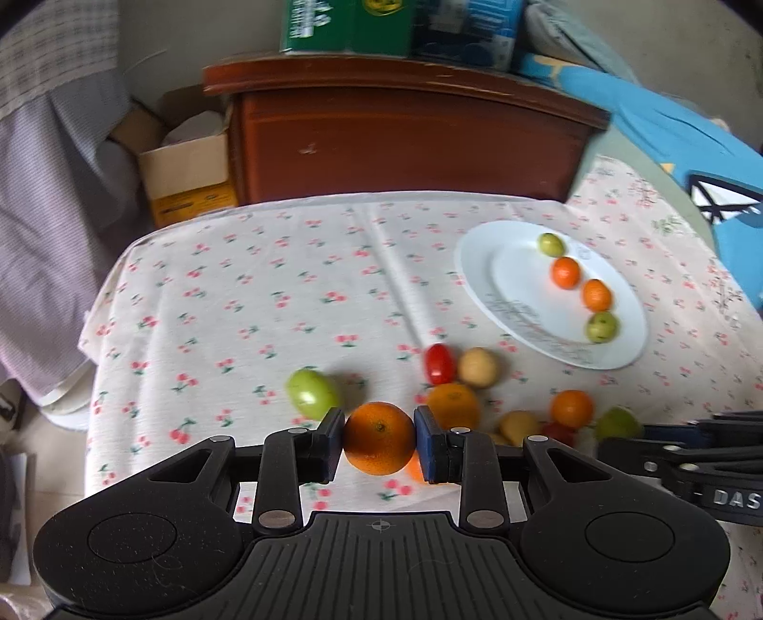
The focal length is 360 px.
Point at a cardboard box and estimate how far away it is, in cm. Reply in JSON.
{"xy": [361, 26], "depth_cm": 22.9}
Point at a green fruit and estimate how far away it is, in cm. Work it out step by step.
Pixel: (311, 392)
Edge pixels: (294, 406), (328, 379)
Apparent size = sqrt((328 - 294)**2 + (406 - 379)**2) = 43 px
Actual size ~ 2.5 cm
Distance from the camera = focal length * actual size / apparent size = 360 * 2.5 / 43 = 20.9 cm
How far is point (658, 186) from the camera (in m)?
0.317
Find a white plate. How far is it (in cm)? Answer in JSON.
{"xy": [504, 270], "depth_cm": 32.3}
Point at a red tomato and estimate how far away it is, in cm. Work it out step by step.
Pixel: (438, 360)
Edge pixels: (424, 367), (454, 361)
Apparent size = sqrt((454 - 424)**2 + (367 - 361)**2) = 31 px
Actual size ~ 2.0 cm
Distance from the camera = focal length * actual size / apparent size = 360 * 2.0 / 31 = 23.2 cm
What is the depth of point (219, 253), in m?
0.304
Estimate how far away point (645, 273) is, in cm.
36.3
